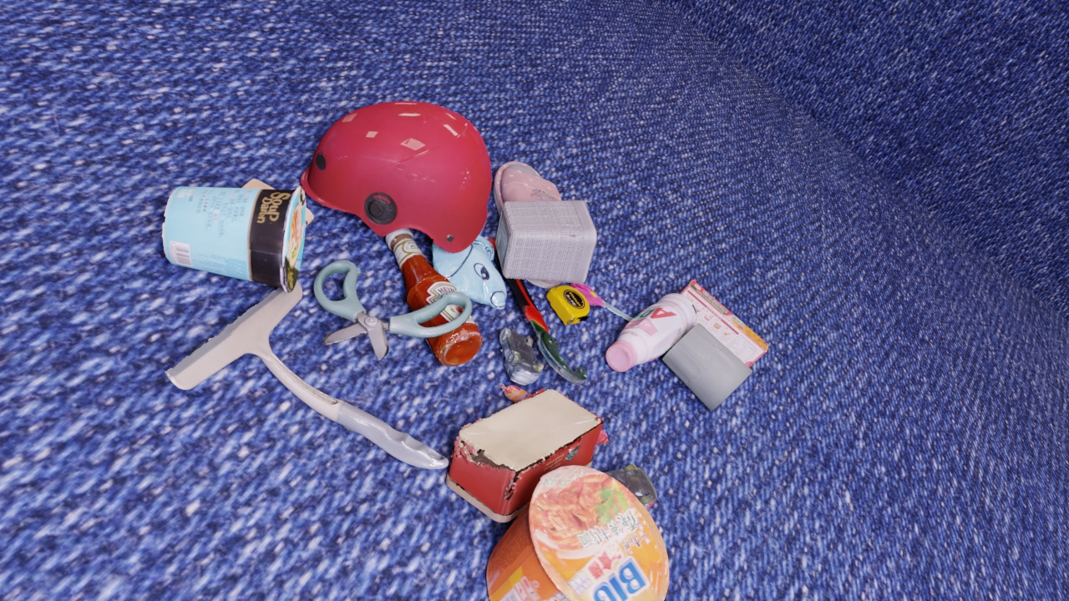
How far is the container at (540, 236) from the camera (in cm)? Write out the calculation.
Edges: (495, 240), (596, 240)
Real size across the line of sight ~ 13.6 cm
Size in the image = 596 - 495 = 101 px
Focal length ~ 770 px
Distance = focal length * real size / size in the image = 770 * 13.6 / 101 = 103.7 cm
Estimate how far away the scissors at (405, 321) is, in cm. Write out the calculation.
Edges: (315, 279), (465, 322)
Real size across the line of sight ~ 17.1 cm
Size in the image = sqrt((465 - 315)**2 + (322 - 279)**2) = 156 px
Distance = focal length * real size / size in the image = 770 * 17.1 / 156 = 84.4 cm
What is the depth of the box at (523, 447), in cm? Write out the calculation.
Edges: (461, 497), (585, 408)
Real size across the line of sight ~ 15.9 cm
Size in the image = sqrt((585 - 461)**2 + (497 - 408)**2) = 153 px
Distance = focal length * real size / size in the image = 770 * 15.9 / 153 = 80.0 cm
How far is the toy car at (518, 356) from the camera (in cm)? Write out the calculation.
Edges: (506, 327), (531, 383)
Real size across the line of sight ~ 7.5 cm
Size in the image = sqrt((531 - 506)**2 + (383 - 327)**2) = 61 px
Distance = focal length * real size / size in the image = 770 * 7.5 / 61 = 94.7 cm
